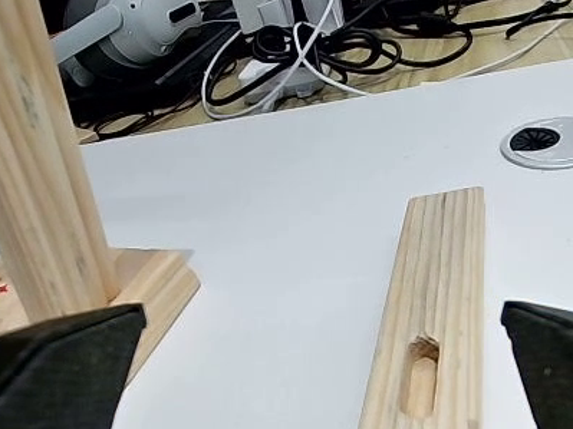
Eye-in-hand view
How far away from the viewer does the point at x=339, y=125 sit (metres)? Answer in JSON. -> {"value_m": 0.361}
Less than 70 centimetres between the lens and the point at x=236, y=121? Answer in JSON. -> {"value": true}
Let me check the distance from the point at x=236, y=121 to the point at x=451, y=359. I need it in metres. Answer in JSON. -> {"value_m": 0.346}
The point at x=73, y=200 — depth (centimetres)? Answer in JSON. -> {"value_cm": 18.2}
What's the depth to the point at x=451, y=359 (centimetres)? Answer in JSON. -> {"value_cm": 13.4}
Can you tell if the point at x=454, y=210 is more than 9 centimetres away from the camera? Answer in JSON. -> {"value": true}
